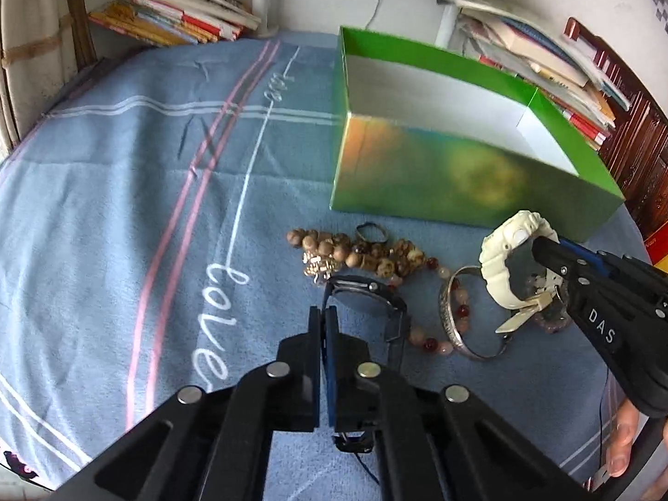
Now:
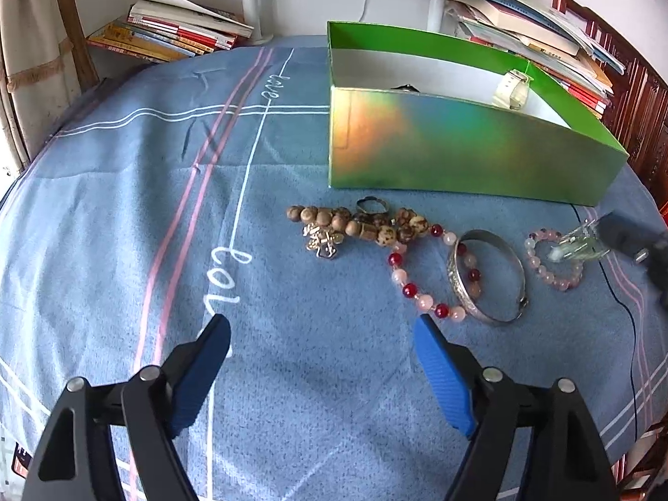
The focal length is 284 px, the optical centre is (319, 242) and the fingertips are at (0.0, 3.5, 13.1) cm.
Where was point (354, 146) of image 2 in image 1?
[361, 174]
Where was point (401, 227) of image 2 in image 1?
[399, 260]
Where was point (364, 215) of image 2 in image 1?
[364, 244]
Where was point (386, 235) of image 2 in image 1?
[385, 269]
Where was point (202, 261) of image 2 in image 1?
[197, 277]
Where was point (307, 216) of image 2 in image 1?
[309, 245]
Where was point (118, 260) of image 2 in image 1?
[108, 266]
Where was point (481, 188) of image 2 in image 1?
[478, 220]
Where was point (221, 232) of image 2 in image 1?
[217, 247]
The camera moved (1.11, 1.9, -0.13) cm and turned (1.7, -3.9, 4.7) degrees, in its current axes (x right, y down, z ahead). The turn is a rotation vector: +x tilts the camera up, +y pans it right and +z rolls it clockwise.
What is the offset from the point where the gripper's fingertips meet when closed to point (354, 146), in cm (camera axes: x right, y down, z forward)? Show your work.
Match in image 1: (361, 174)
Lens distortion: too large to triangulate
Depth by eye ≈ 15.6 cm
Right of the camera ≈ 2.0 cm
Down from the camera ≈ -5.5 cm
From the fingertips = (right, down, depth) - fingertips = (2.0, -5.5, 15.6) - (0.0, 3.5, 13.1) = (2.0, -9.0, 2.5) cm
Between the fingers? no
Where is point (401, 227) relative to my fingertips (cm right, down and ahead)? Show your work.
Match in image 1: (399, 260)
Lens distortion: small
Without the rotation = (399, 260) rotated by (-1.7, 3.9, -4.7) degrees = (422, 261)
Parallax in y = 261 - 227 = 34 px
Pixels from centre = 261 - 242 = 19 px
Depth = (focal length * move down - pixels from centre * move ahead) / parallax = (284 * 1.9 - 19 * (-0.13)) / 34 = (539.6 - (-2.47)) / 34 = 542.07 / 34 = 15.9 cm
Right of the camera = (x - centre x) * depth / focal length = (401 - 319) * 15.9 / 284 = 4.6 cm
Down from the camera = (y - centre y) * depth / focal length = (227 - 242) * 15.9 / 284 = -0.8 cm
From the fingertips = (right, down, depth) - fingertips = (4.6, -0.8, 15.9) - (0.0, 3.5, 13.1) = (4.6, -4.3, 2.8) cm
Between the fingers? no
